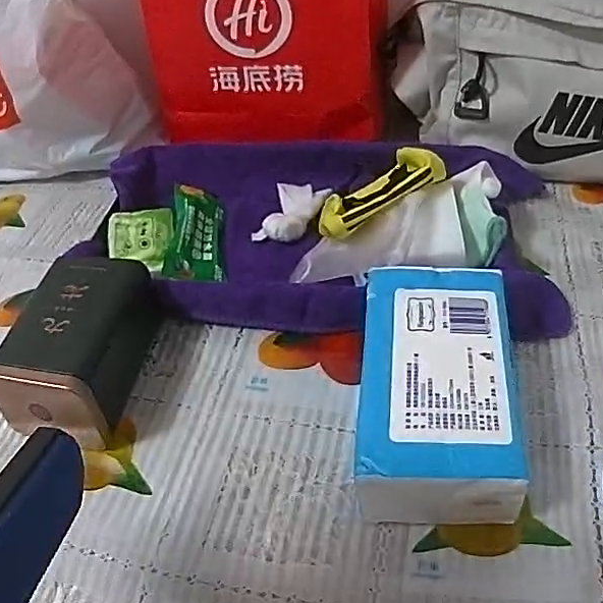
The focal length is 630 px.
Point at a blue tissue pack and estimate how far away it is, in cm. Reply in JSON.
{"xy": [439, 389], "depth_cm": 33.2}
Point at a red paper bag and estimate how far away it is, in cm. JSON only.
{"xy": [260, 11], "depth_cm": 54.9}
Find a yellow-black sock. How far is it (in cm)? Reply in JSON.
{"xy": [384, 187], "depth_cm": 47.5}
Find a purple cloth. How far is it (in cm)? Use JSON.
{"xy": [252, 173], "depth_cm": 60.0}
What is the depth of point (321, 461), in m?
0.367
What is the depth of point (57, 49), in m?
0.534
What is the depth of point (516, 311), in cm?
43.3
